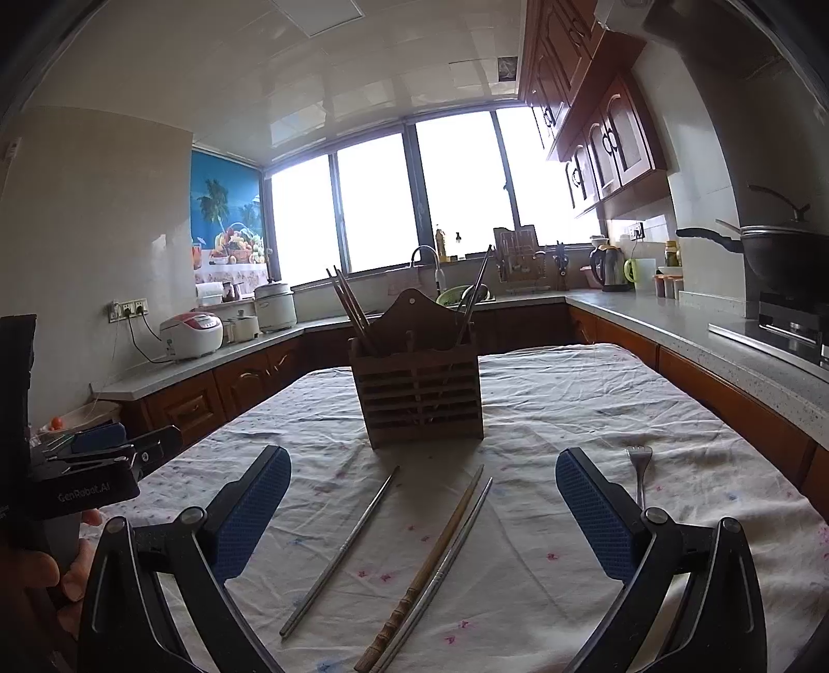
<question>Not the length, the width: how wide is the wooden holder?</question>
<answer>15 cm</answer>
<question>Guess how far the wooden holder is from the lens.</question>
<answer>37 cm</answer>
<question>Length of the straight line joining the metal chopstick seen at [342, 552] and the fork seen at [640, 469]?</question>
<answer>27 cm</answer>
